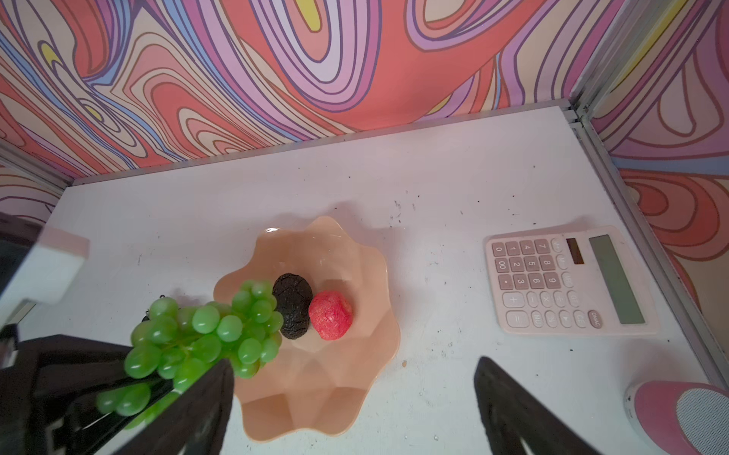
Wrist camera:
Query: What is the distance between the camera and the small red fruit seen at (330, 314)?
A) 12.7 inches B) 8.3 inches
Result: A) 12.7 inches
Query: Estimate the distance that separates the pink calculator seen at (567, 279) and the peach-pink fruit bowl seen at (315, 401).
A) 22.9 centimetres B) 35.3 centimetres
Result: B) 35.3 centimetres
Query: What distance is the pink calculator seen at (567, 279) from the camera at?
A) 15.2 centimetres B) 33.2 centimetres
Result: B) 33.2 centimetres
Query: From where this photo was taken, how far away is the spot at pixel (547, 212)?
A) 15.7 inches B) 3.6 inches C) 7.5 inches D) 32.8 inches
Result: A) 15.7 inches
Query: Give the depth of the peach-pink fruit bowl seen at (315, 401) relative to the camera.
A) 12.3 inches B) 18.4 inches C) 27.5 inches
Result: A) 12.3 inches
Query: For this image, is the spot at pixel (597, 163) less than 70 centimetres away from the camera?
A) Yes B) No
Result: A) Yes
